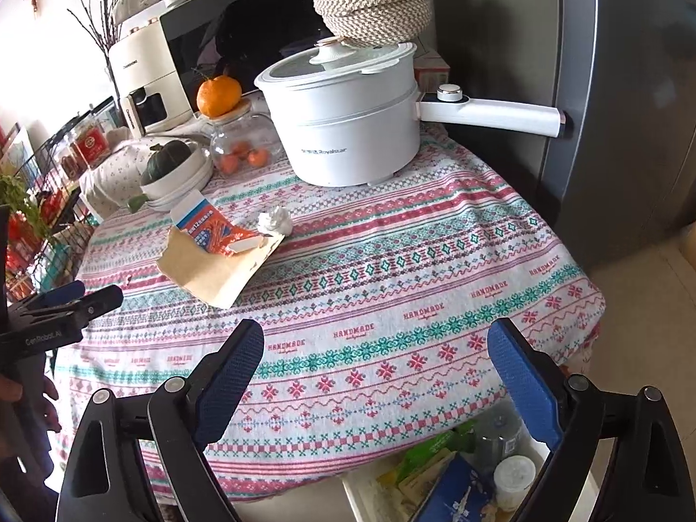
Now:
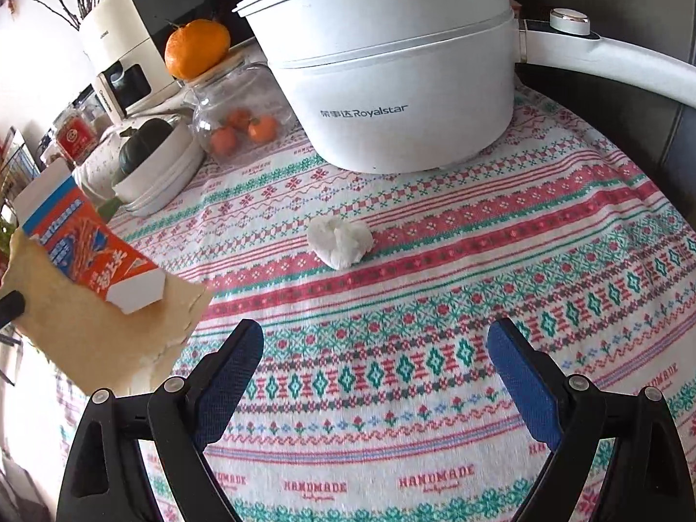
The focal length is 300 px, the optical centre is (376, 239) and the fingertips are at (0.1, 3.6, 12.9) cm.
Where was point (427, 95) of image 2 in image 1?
[357, 143]
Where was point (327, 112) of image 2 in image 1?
[305, 150]
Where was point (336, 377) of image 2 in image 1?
[302, 285]
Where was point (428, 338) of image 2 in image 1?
[351, 264]
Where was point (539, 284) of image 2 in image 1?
[413, 239]
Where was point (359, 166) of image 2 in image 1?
[320, 183]
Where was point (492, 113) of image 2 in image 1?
[399, 152]
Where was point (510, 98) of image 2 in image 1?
[414, 142]
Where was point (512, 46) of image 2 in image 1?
[411, 112]
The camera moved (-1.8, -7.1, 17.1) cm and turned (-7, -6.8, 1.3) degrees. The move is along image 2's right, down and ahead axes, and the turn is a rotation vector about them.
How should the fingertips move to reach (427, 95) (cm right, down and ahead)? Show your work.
Same point in image 1: (357, 143)
Lens distortion: too large to triangulate
Estimated depth ≈ 17.7 cm
Right of the camera ≈ 3.3 cm
Down from the camera ≈ -9.4 cm
From the fingertips = (right, down, depth) − fingertips = (3.3, -9.4, 17.7) − (0.1, 3.6, 12.9) = (3.2, -13.0, 4.8) cm
Between the fingers? no
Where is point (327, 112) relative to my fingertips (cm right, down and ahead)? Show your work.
Same point in image 1: (305, 150)
Lens distortion: too large to triangulate
Estimated depth ≈ 20.2 cm
Right of the camera ≈ -3.6 cm
Down from the camera ≈ -9.3 cm
From the fingertips = (right, down, depth) − fingertips = (-3.6, -9.3, 20.2) − (0.1, 3.6, 12.9) = (-3.7, -12.9, 7.3) cm
Between the fingers? no
